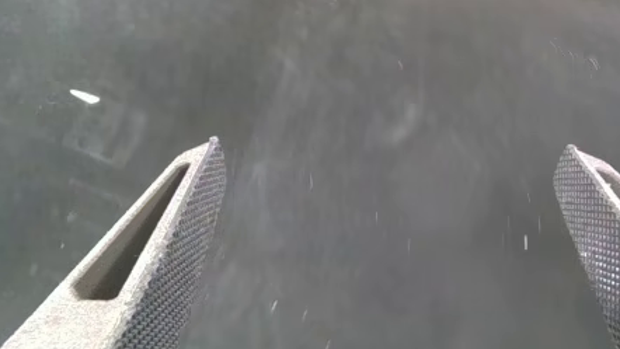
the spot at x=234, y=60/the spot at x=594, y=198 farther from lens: The spot at x=234, y=60.
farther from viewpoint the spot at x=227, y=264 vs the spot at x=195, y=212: The spot at x=227, y=264.
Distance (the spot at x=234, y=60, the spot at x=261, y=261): 0.163 meters.
